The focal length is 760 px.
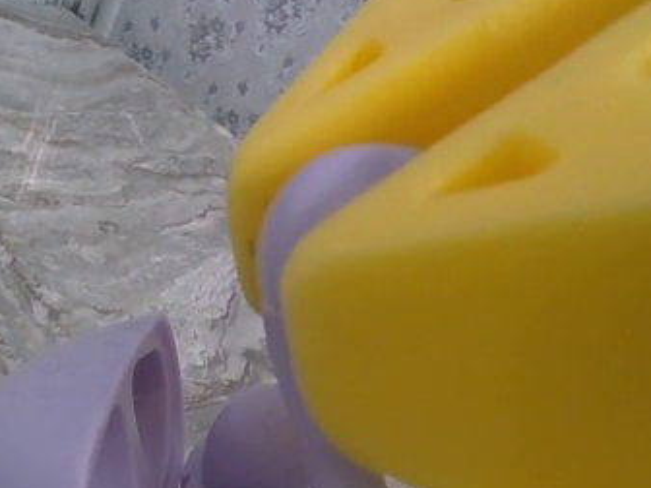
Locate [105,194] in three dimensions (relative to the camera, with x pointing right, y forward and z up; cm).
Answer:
(-14.3, 48.9, 3.2)

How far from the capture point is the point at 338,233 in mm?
44

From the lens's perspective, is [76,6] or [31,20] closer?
[31,20]

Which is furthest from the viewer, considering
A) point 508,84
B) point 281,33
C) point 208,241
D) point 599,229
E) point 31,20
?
point 281,33

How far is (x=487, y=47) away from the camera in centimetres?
5.9

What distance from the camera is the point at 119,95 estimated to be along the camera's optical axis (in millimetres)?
623

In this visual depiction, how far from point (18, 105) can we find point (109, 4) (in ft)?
0.99

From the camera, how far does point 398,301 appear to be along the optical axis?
1.62 inches

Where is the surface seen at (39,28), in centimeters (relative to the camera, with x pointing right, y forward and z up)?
(-24.4, 65.2, 18.4)

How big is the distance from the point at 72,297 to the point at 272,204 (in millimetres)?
359

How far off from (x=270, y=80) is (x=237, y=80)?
3.6 centimetres

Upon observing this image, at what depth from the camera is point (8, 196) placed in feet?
1.42

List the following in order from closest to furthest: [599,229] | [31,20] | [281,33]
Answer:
[599,229]
[31,20]
[281,33]

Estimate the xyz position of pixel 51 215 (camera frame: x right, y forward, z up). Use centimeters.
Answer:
(-16.1, 43.9, 1.7)

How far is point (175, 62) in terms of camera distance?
30.80 inches

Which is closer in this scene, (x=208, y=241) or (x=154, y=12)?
(x=208, y=241)

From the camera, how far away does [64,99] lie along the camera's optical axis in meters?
0.57

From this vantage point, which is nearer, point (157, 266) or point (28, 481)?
point (28, 481)

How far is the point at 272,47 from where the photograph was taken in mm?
735

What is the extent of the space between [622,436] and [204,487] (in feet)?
0.16

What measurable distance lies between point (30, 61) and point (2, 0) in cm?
10.8

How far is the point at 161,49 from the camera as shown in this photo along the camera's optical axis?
0.79 metres
